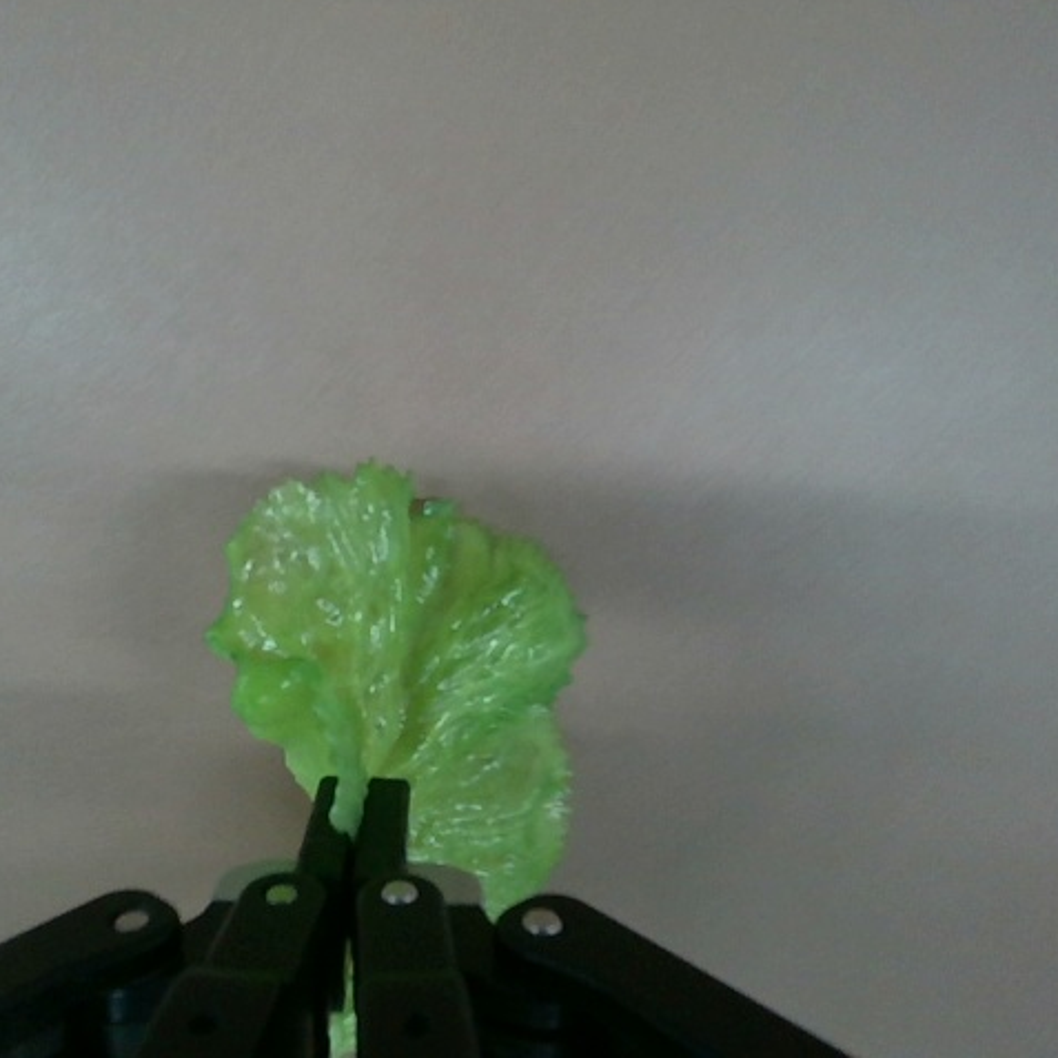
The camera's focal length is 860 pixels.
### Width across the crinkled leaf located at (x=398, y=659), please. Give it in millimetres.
77 millimetres

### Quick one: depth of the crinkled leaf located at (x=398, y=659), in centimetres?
15.7 centimetres

